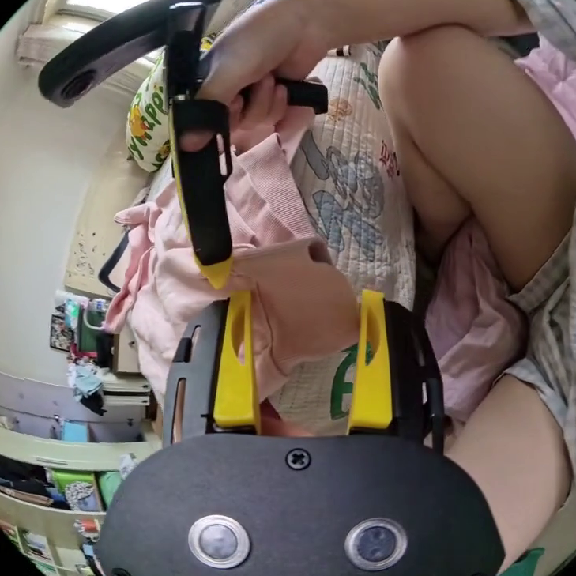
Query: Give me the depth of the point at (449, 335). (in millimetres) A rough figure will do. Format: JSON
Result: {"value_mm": 370}
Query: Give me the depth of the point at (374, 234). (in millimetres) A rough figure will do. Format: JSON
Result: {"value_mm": 291}
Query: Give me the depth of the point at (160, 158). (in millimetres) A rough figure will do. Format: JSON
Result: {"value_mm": 1556}
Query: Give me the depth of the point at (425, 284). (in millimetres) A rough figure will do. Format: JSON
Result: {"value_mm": 471}
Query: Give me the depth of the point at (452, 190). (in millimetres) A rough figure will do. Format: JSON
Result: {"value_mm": 253}
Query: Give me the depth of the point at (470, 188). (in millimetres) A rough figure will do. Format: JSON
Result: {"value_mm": 203}
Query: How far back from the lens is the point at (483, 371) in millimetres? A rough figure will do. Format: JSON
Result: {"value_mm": 288}
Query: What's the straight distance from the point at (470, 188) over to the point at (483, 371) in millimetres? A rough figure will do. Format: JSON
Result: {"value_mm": 323}
